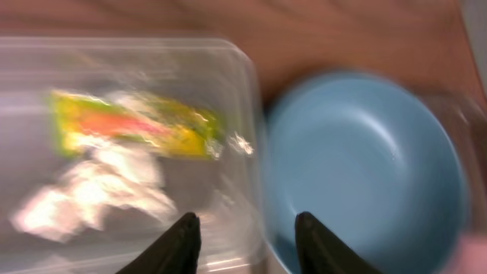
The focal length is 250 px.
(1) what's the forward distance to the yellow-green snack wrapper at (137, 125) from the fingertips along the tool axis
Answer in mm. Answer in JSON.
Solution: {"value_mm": 121}
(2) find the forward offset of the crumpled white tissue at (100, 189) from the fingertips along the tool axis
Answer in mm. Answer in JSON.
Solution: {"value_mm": 90}
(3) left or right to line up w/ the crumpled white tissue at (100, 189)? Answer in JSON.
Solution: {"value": "left"}
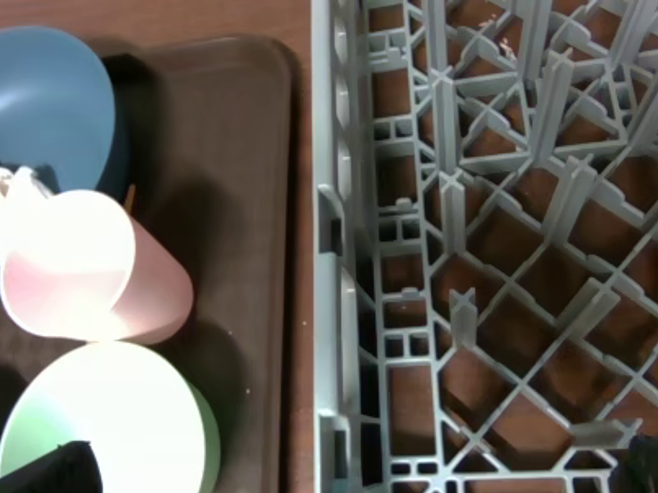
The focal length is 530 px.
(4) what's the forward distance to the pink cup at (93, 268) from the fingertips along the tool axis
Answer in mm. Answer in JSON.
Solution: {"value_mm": 203}
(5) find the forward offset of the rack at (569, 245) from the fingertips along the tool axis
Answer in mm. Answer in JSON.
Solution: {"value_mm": 197}
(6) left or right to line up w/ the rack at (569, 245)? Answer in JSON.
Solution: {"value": "right"}
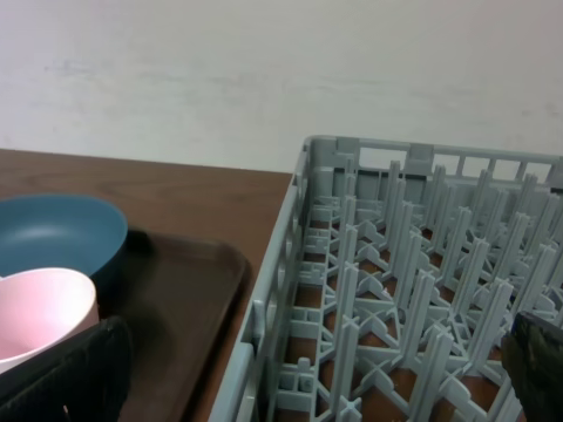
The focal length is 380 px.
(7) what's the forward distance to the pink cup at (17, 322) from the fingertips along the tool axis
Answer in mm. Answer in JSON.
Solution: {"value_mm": 113}
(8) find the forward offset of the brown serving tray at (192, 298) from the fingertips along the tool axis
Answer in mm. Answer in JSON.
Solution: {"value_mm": 216}
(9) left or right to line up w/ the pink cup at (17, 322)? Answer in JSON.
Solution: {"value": "left"}
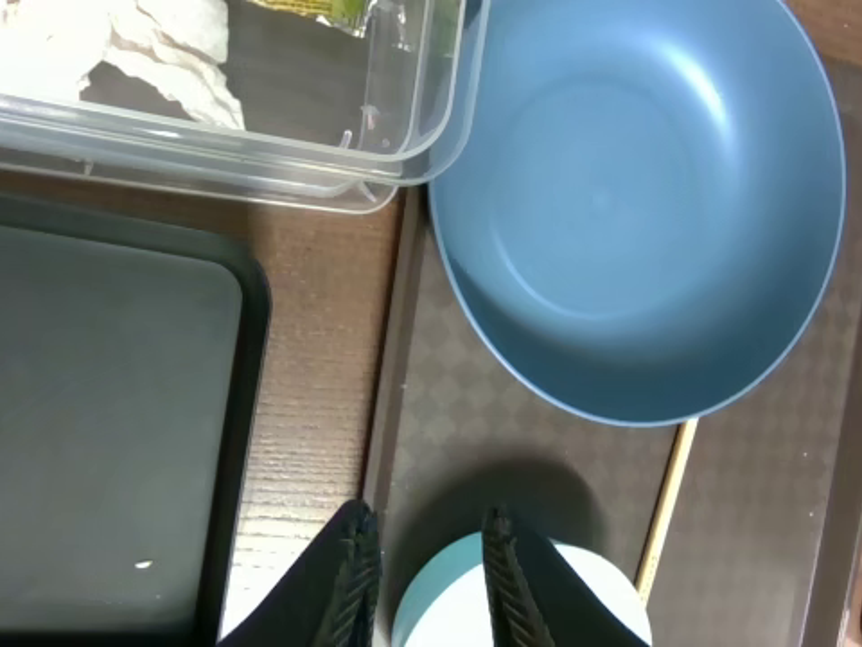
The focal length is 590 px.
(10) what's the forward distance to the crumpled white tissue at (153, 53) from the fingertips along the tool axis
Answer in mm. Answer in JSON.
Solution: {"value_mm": 151}
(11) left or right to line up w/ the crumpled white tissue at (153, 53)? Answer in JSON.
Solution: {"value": "left"}
